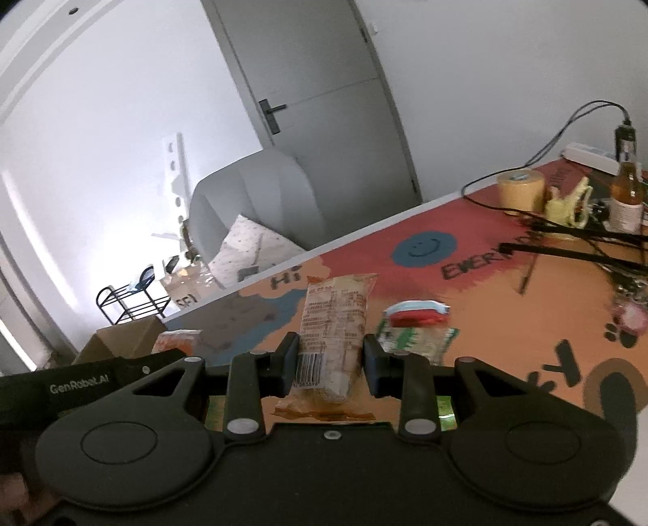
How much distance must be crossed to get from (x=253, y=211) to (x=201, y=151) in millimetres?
957

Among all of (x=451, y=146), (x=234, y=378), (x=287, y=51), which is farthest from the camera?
(x=287, y=51)

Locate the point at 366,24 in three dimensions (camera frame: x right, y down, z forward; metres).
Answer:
(0.210, -1.500, 1.407)

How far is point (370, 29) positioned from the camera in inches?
55.53

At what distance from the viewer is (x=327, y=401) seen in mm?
114

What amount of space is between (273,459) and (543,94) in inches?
37.99

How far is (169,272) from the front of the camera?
174.3cm

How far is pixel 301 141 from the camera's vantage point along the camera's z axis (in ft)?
5.77

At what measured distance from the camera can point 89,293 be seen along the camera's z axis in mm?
1929

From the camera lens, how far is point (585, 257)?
26.2 centimetres

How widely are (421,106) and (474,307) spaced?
145.5 centimetres

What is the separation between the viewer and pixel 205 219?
1.02 metres

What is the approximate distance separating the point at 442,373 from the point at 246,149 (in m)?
1.89

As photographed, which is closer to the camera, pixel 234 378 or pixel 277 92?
pixel 234 378

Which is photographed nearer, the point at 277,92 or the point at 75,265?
the point at 277,92

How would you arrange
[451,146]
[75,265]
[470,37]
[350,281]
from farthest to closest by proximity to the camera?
[75,265]
[451,146]
[470,37]
[350,281]

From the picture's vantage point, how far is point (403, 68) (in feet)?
4.39

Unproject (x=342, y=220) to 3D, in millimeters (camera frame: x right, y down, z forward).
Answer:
(64, -325, 2041)

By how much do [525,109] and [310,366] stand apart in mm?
991

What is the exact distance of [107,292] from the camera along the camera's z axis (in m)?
1.95

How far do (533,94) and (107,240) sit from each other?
8.305 feet

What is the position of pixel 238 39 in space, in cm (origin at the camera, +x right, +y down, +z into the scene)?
(-56.7, -138.6, 138.0)

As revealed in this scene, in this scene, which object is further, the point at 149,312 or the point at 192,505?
the point at 149,312
